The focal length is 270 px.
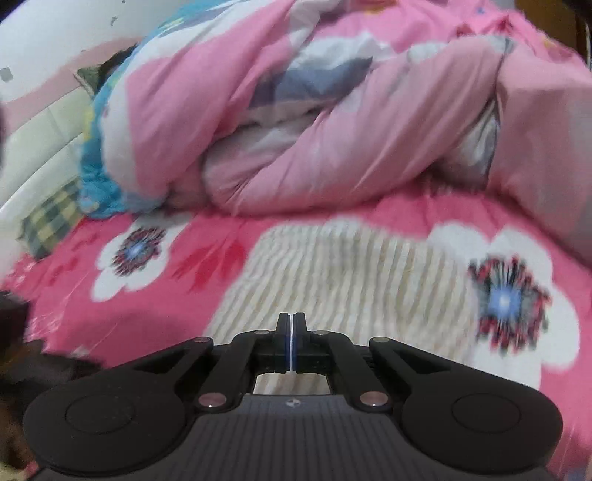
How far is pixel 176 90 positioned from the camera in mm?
303

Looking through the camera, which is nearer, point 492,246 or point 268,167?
point 492,246

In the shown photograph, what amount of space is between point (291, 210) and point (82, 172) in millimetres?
559

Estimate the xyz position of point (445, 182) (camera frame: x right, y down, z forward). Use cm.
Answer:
(23.2, -11.1, 37.1)

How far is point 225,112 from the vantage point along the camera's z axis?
0.330 metres

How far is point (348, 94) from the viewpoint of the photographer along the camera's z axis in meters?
0.326

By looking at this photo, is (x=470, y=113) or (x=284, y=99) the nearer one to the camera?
(x=470, y=113)

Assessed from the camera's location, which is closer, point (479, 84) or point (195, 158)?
point (479, 84)

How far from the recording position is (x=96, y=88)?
0.638 metres

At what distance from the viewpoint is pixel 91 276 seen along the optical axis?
449mm

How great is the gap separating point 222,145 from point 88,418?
1.313ft

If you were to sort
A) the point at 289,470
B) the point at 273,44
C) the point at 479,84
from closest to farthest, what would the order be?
the point at 289,470
the point at 479,84
the point at 273,44

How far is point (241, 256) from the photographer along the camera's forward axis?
39.0cm

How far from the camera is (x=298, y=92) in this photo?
33.1 centimetres

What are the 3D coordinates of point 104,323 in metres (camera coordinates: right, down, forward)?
(-0.301, 0.108, 0.361)

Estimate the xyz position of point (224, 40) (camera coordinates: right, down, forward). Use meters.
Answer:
(-0.092, -0.288, 0.282)

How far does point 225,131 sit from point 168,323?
0.276m

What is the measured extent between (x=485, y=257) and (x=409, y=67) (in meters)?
0.255

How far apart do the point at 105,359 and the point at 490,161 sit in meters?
0.601

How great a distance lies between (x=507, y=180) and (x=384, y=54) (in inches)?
9.40

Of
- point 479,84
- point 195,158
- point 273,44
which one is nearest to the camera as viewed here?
point 479,84

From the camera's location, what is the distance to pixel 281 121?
1.207ft

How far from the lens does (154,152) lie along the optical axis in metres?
0.350
